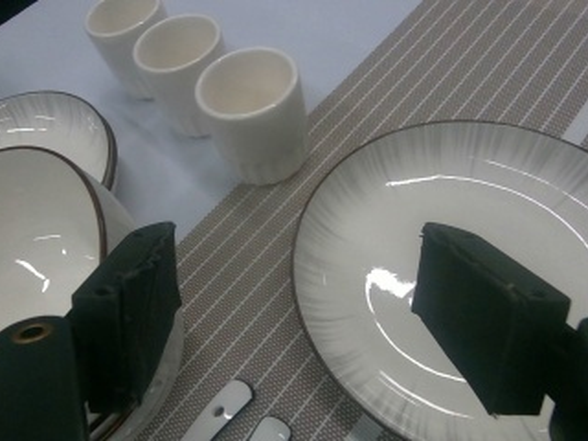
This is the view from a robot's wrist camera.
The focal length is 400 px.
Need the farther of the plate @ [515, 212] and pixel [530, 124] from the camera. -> Pixel [530, 124], it's more distant.
